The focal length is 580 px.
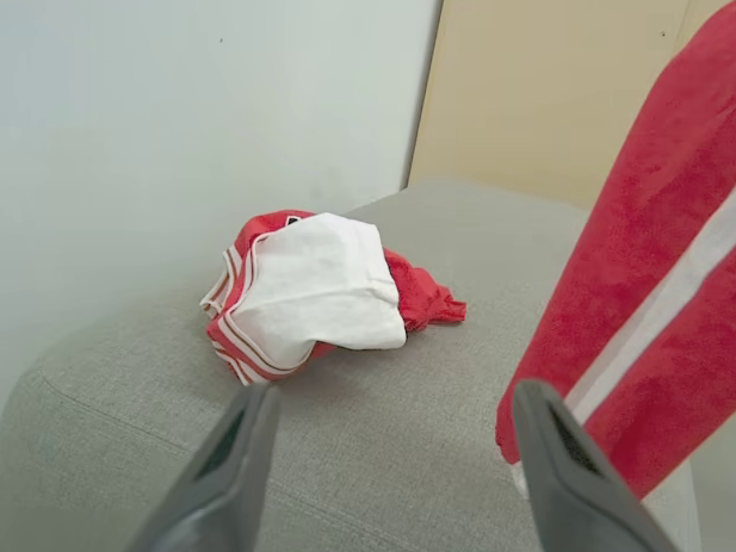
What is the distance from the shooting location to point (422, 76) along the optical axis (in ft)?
5.39

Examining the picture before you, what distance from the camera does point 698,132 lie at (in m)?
0.22

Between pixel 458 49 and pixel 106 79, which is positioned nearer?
pixel 106 79

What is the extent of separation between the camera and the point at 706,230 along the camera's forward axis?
0.21m

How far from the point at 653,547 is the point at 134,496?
1.304 feet

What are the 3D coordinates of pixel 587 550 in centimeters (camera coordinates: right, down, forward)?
(3.0, 3.7, 7.3)

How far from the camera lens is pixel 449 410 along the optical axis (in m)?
0.43

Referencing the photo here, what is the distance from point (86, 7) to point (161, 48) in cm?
12.4

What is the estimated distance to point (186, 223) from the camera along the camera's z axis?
92.9 centimetres

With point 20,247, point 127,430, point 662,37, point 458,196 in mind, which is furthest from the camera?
point 662,37

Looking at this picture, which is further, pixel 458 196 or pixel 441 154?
pixel 441 154

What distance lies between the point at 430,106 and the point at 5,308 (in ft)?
3.90

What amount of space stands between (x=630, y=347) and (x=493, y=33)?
140.6cm

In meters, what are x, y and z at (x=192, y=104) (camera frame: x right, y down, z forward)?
(-0.249, -0.243, 0.871)

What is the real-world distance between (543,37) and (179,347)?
1275 mm

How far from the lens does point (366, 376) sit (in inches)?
17.95

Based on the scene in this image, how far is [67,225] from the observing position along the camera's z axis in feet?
2.39

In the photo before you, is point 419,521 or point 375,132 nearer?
point 419,521

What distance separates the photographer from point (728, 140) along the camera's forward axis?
0.21 metres

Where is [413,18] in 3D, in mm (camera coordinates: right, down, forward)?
(113, -626, 1506)

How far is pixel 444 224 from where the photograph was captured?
845 mm

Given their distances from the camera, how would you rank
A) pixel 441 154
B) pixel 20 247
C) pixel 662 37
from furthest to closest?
pixel 441 154 → pixel 662 37 → pixel 20 247

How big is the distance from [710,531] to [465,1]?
1265 millimetres
